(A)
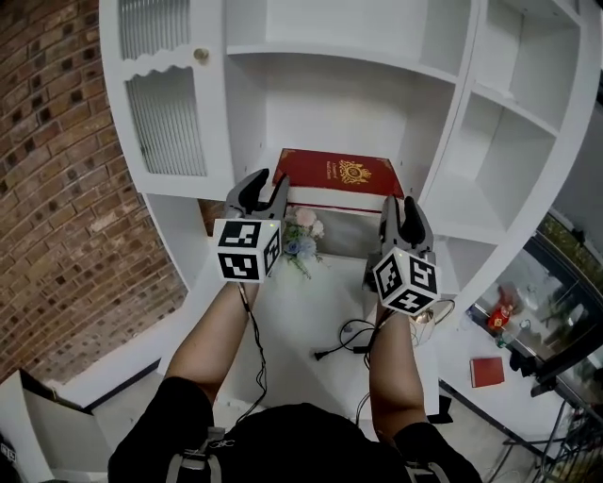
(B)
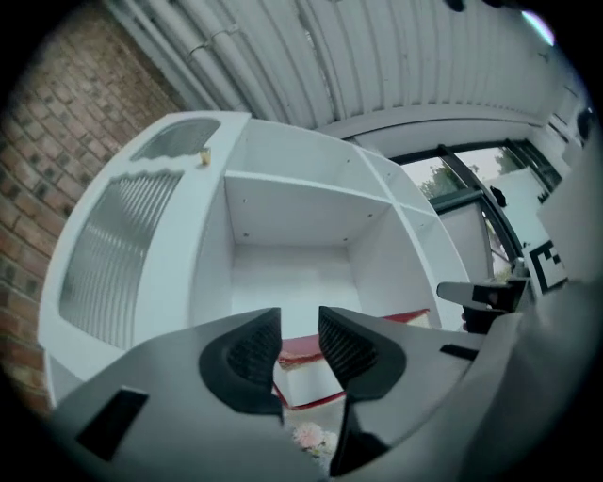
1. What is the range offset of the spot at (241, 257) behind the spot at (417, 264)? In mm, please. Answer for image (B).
148
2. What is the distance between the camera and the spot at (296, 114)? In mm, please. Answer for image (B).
1258
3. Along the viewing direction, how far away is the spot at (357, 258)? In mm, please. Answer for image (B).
490
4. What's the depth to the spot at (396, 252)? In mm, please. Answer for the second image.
336
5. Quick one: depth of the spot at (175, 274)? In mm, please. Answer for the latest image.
117
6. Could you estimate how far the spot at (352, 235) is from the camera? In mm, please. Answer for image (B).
474
